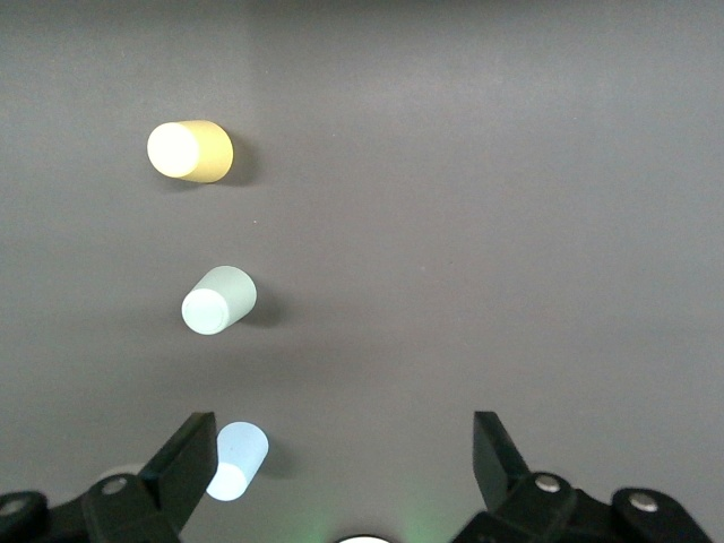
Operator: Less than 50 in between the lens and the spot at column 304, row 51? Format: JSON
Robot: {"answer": true}
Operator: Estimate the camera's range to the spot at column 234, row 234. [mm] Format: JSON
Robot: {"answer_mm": 569}
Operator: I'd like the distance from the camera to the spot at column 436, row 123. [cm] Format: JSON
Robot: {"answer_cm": 53.4}
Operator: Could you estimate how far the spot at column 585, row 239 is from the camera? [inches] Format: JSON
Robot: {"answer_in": 22.3}
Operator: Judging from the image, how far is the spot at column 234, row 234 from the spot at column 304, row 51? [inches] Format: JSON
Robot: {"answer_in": 9.5}
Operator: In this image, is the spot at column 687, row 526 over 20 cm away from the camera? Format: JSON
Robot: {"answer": false}
